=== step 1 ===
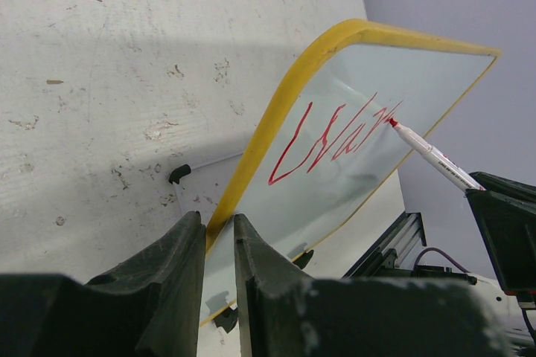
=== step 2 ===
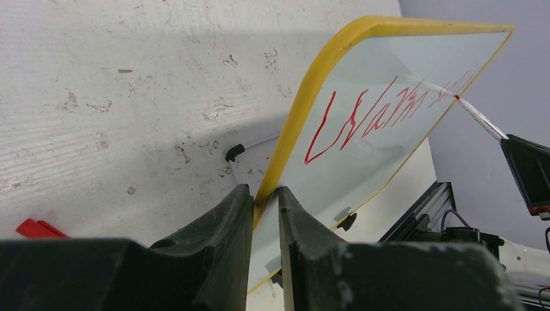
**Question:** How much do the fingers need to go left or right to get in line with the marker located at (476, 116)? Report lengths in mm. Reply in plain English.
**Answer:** Centering the tool tip on the marker located at (476, 116) calls for a sideways translation of 257 mm right.

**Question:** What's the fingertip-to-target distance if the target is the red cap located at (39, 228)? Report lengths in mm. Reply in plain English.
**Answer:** Measured from the fingertips, the red cap located at (39, 228) is 175 mm away.

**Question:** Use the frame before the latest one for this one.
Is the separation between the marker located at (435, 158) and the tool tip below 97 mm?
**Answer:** No

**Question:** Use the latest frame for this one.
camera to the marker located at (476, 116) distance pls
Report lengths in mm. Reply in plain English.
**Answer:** The camera's distance to the marker located at (476, 116) comes out to 346 mm.

